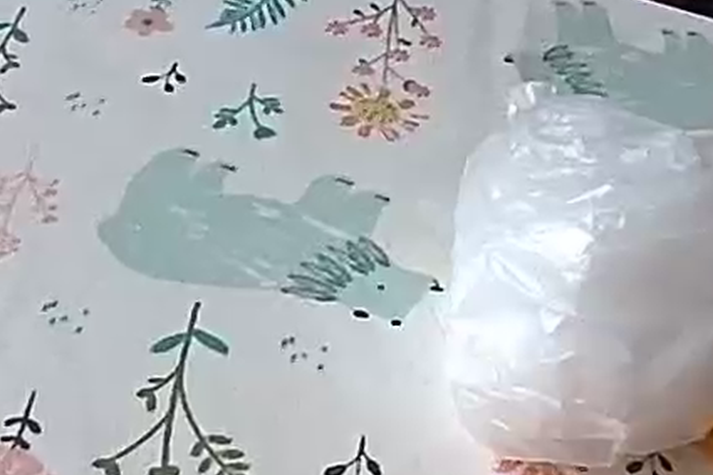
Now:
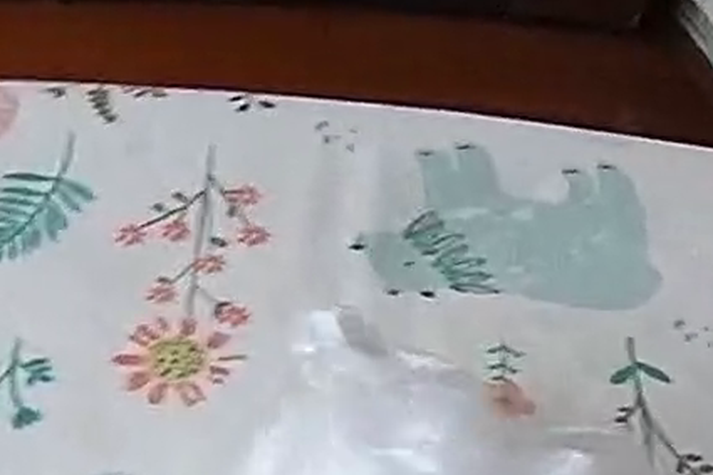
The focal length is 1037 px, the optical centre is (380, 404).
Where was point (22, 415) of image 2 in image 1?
[261, 131]
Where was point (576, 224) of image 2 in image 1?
[669, 70]
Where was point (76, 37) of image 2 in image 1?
out of view
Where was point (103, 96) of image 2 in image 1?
out of view
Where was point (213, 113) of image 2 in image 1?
out of view
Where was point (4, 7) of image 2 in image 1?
out of view
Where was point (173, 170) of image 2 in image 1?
out of view
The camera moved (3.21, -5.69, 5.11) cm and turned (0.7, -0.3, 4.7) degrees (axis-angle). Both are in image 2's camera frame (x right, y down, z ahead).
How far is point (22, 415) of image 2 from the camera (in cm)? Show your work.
Match in image 1: (261, 131)
Lens distortion: too large to triangulate
Estimated depth: about 17.2 cm
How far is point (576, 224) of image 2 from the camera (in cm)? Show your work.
Match in image 1: (669, 70)
Lens distortion: too large to triangulate
Estimated depth: about 22.1 cm
